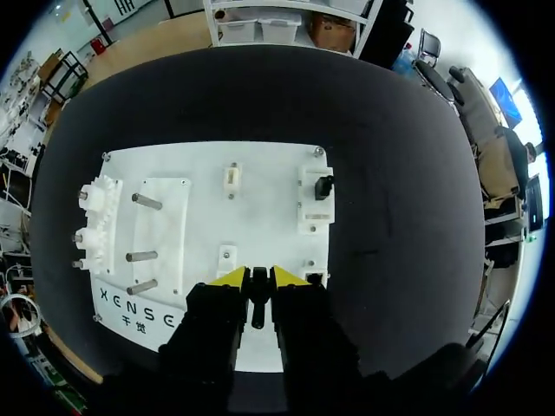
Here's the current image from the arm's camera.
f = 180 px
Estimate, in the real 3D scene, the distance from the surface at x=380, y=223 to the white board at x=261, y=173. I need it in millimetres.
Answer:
Approximately 143 millimetres.
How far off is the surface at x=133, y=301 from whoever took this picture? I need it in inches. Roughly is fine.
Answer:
Depth: 6 inches.
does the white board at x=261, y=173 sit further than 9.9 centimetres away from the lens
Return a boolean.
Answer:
True
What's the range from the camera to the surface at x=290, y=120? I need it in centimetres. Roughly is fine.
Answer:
Roughly 20 centimetres from the viewpoint.
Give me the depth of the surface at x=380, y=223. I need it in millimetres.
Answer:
The depth is 179 millimetres.
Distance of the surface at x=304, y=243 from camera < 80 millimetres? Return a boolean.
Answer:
False
